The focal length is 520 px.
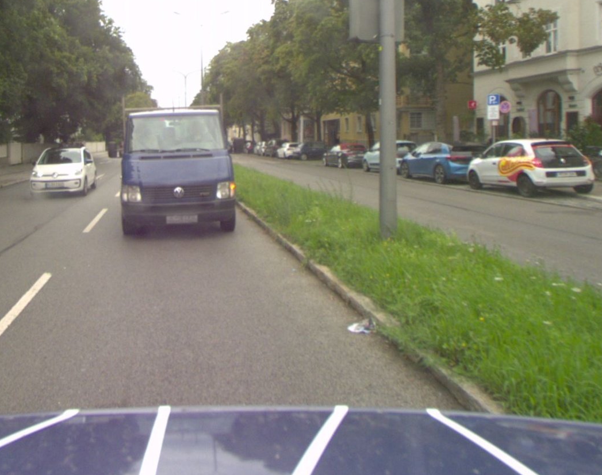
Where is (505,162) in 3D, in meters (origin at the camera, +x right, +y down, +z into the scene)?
(5.51, -2.26, 16.80)

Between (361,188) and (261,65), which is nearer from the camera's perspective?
(361,188)

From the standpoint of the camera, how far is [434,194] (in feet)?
59.0

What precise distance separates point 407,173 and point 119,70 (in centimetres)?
2659

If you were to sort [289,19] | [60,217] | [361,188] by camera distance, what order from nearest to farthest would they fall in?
[60,217]
[361,188]
[289,19]

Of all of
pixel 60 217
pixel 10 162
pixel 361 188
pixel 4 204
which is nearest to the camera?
pixel 60 217

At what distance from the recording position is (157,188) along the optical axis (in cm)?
770

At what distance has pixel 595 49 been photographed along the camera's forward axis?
88.1 ft

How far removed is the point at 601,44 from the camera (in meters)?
26.8

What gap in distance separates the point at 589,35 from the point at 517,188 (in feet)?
50.2

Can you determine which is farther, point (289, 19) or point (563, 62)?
point (289, 19)

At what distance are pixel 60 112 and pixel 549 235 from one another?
147 feet

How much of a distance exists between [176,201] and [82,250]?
5.50 ft

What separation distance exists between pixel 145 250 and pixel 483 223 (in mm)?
7104

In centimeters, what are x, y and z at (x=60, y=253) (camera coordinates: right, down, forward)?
(-368, 31, 750)

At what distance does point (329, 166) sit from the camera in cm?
3319

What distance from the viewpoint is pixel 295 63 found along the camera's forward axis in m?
38.5

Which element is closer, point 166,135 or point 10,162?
point 166,135

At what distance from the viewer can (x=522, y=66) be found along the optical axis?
101ft

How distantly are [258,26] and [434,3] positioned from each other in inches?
1008

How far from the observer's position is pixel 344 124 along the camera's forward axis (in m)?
59.8

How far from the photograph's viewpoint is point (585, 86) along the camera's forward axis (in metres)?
28.0

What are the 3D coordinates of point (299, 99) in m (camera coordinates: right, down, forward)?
(-0.37, -11.44, 43.56)
